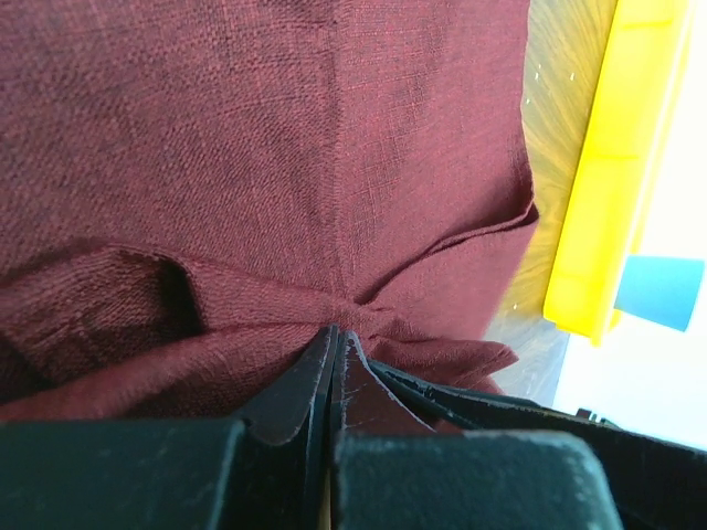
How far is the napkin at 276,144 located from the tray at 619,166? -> The actual distance between the napkin at 276,144 and the tray at 619,166 is close to 404 mm.
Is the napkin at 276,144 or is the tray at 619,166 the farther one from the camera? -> In this photo, of the napkin at 276,144 and the tray at 619,166, the more distant one is the tray.
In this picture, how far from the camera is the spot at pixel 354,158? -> The spot at pixel 354,158 is at a depth of 143 mm.
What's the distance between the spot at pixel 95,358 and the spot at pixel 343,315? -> The straight-line distance between the spot at pixel 95,358 and the spot at pixel 343,315 is 80 mm.
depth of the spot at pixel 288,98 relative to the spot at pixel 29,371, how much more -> Along the depth axis, the spot at pixel 288,98 lies beyond the spot at pixel 29,371 by 33 mm.
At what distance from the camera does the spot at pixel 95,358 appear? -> In this image, the depth of the spot at pixel 95,358 is roughly 91 mm.
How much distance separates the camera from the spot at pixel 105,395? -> The scene depth at the spot at pixel 105,395 is 86 mm.
